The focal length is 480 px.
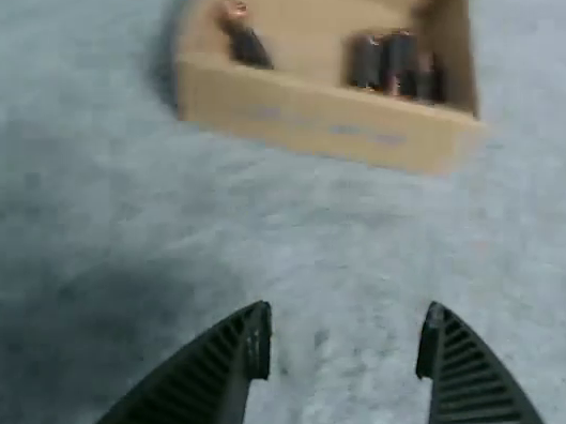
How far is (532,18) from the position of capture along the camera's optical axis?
35.0cm

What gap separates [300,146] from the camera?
267 millimetres

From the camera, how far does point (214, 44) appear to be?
29.2 cm

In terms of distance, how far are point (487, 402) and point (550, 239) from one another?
0.203 metres

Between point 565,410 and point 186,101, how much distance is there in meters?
0.238

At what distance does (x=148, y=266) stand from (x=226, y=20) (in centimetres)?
16.7

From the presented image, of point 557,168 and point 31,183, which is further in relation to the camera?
point 557,168

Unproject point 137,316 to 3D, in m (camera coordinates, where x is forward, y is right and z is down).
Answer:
(0.210, -0.062, 0.045)

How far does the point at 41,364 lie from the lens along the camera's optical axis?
0.196 m

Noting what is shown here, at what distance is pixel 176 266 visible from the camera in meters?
0.223

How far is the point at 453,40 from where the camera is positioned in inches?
11.58

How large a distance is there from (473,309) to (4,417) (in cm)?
20.5

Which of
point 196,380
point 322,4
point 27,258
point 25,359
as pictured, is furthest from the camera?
point 322,4

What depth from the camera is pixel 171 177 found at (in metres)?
0.247

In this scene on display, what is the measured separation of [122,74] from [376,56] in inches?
5.93

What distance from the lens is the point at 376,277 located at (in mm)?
234

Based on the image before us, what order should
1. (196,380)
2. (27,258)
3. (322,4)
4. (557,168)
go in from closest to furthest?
(196,380) → (27,258) → (557,168) → (322,4)

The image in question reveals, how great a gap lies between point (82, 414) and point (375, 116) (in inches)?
7.33

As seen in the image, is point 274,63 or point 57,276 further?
point 274,63

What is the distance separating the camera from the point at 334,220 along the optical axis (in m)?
0.246

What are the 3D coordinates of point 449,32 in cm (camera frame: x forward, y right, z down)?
(30.2, 10.5, -11.3)

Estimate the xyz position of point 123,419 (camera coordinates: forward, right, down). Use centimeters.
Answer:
(8.4, -2.7, 3.6)
